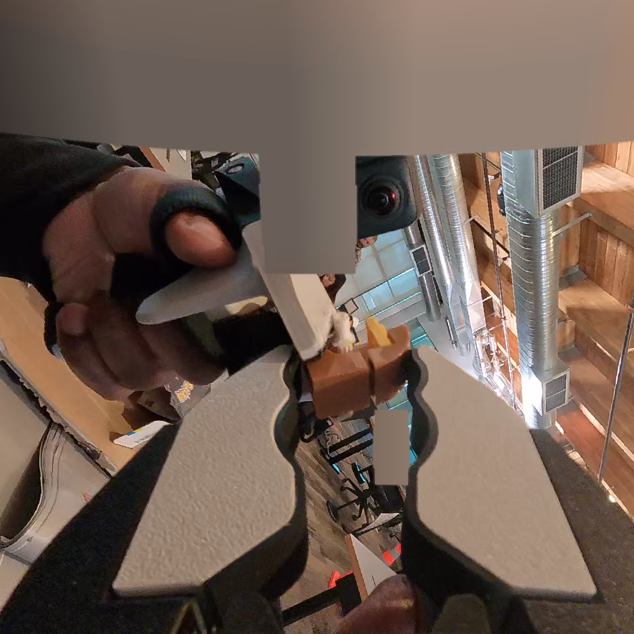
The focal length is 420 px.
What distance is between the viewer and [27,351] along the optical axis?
1.549 feet

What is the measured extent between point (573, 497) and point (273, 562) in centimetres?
5.5

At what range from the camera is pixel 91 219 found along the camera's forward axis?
0.718ft

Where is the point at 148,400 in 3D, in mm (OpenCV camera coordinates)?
(-234, 123, 604)

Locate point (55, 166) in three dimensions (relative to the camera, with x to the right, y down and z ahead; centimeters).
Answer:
(-12.7, -7.0, 23.5)

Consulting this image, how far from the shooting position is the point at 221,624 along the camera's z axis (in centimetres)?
6.0

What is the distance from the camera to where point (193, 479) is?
0.08 metres

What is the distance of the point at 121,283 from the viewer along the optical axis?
17.9cm

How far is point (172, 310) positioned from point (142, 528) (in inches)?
3.38

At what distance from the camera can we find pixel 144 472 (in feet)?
0.26

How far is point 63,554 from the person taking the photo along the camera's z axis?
0.212 ft

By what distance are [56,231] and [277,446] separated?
193 millimetres

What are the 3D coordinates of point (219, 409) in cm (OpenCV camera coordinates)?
(-2.2, 2.2, 9.7)

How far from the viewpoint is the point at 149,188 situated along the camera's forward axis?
0.20 meters

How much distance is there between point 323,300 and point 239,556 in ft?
0.27

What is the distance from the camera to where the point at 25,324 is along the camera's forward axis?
1.618ft
